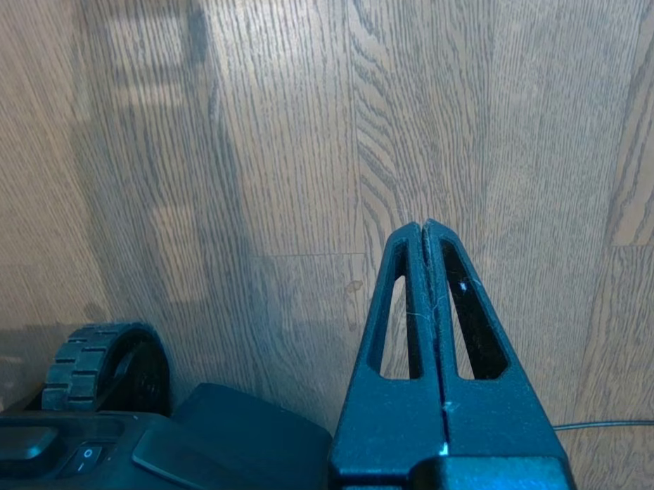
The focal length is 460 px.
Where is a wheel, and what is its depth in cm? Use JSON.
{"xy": [107, 375], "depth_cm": 44.8}
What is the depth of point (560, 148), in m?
0.431
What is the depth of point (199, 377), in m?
0.573
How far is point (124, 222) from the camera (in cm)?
48.8
